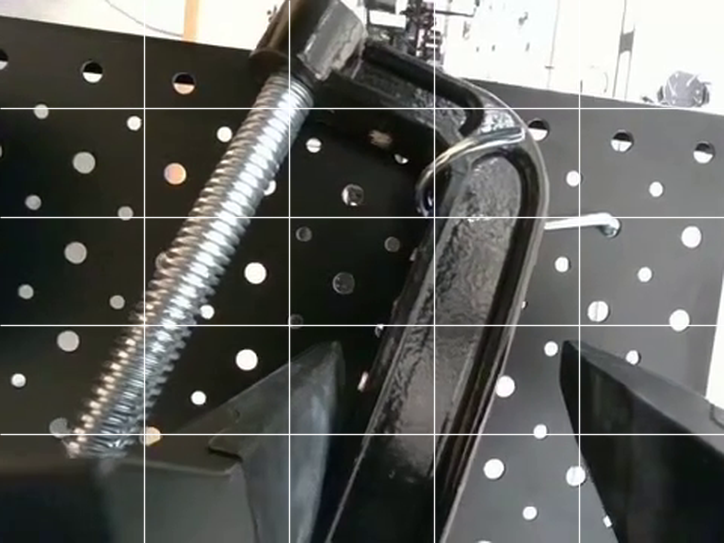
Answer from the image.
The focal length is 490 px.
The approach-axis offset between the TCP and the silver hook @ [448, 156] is 2.1 cm.
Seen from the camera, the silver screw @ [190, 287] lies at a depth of 9.8 cm.
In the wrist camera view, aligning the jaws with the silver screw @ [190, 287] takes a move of 5.4 cm left and 1.9 cm up.
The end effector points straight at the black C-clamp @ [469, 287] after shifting 0.4 cm right and 1.4 cm up.
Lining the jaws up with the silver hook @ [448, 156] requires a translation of 0.0 cm left and 4.1 cm up.
